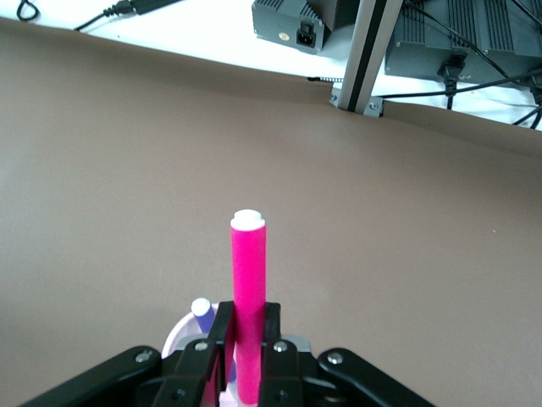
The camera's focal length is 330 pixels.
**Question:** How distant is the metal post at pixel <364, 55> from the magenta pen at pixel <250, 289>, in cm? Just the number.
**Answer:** 33.6

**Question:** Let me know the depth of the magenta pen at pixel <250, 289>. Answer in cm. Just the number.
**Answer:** 13.9

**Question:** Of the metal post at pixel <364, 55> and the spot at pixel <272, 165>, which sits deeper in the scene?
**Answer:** spot at pixel <272, 165>

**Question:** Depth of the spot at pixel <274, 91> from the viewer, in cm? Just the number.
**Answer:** 49.5

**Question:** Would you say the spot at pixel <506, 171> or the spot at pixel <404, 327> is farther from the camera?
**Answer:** spot at pixel <506, 171>

